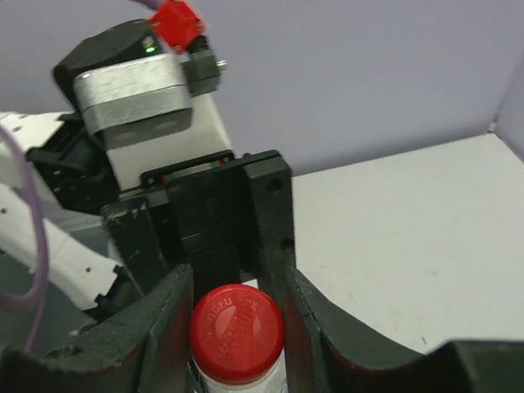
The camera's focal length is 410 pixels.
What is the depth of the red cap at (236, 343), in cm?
12.7
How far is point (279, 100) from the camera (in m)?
0.722
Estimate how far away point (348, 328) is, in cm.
9.0
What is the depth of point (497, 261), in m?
0.677
